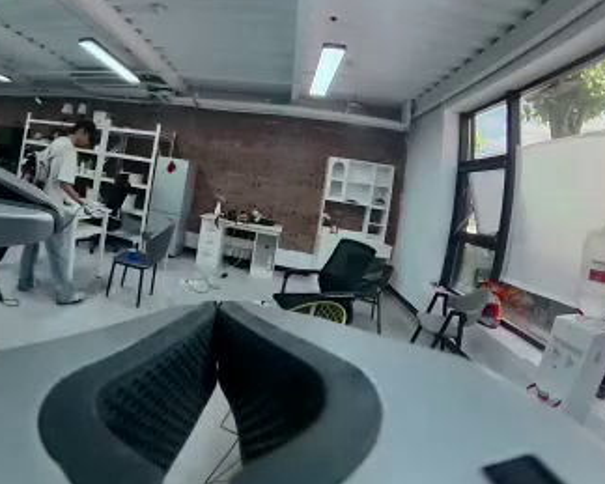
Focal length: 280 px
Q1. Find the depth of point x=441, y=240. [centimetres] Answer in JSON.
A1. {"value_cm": 417.8}

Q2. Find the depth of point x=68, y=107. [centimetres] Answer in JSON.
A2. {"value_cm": 374.3}

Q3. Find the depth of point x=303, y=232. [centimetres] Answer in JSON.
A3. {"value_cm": 526.6}

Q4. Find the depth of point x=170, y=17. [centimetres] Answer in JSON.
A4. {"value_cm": 223.3}

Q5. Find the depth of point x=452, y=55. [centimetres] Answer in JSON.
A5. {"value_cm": 281.3}

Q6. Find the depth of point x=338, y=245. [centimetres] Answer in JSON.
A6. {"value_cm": 290.4}

